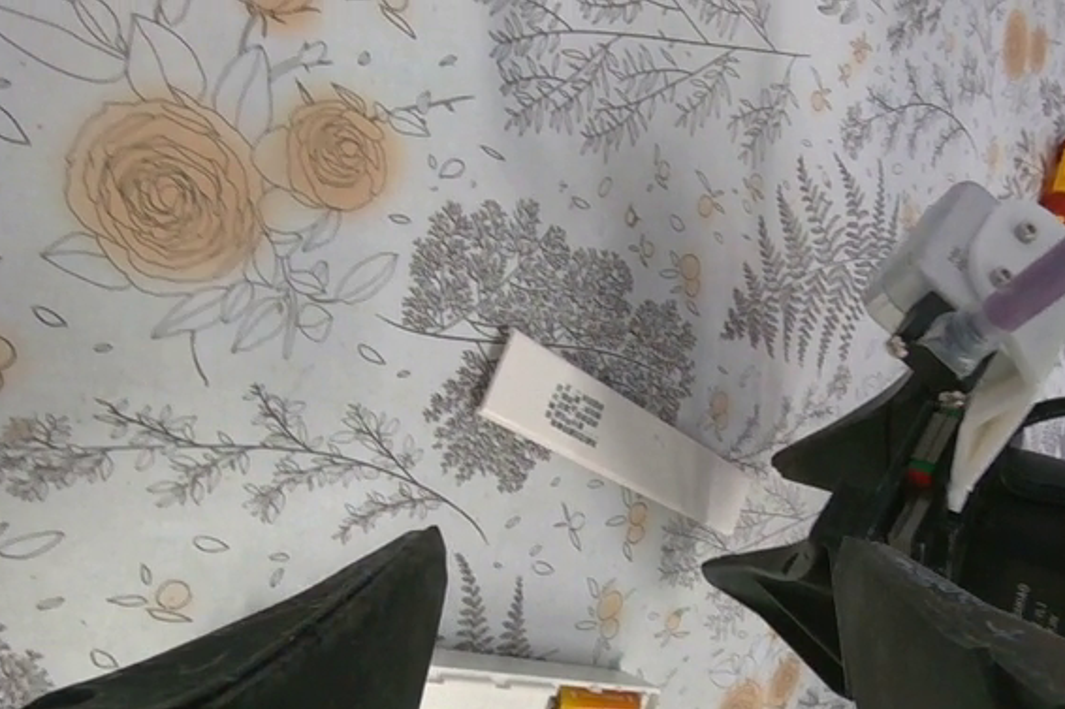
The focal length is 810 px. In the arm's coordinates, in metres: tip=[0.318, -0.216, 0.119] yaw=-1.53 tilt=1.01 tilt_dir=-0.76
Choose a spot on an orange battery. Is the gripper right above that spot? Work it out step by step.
Orange battery: at (580, 704)
Where the gripper would land: (347, 463)
Offset right in the image ~ 0.065 m
Offset up in the image ~ -0.094 m
Image right, in the arm's axes = (cos(yaw), sin(yaw)) = (cos(-1.53), sin(-1.53)) = (0.041, -0.999)
Image up, in the arm's axes = (-sin(yaw), cos(yaw)) = (0.999, 0.041)
Move = offset right * image right + offset up * image up = 0.065 * (0.041, -0.999) + (-0.094) * (0.999, 0.041) = (-0.091, -0.069) m
New position = tip + move = (0.318, -0.216) + (-0.091, -0.069) = (0.227, -0.285) m
Distance to move = sqrt((-0.091)**2 + (-0.069)**2) = 0.114 m
Lined up (within 0.02 m)? 0.114 >= 0.02, so no
